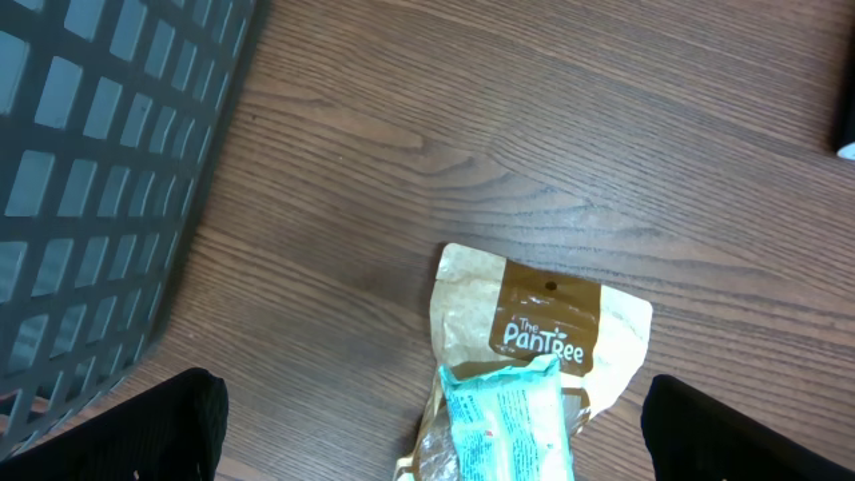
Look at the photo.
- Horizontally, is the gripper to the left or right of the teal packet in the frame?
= left
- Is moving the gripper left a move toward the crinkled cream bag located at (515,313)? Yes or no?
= no
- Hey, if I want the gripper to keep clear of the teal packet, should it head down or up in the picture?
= up
